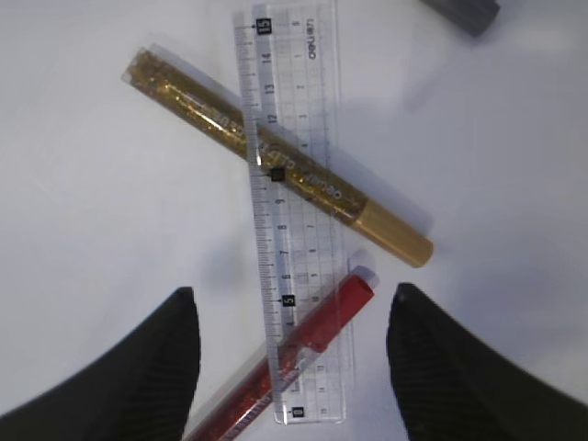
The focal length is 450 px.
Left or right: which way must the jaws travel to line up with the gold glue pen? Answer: left
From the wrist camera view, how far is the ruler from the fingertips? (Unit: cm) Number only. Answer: 9.5
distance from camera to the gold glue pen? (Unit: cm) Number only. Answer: 16.0
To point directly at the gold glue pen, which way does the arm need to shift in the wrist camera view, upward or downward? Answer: up
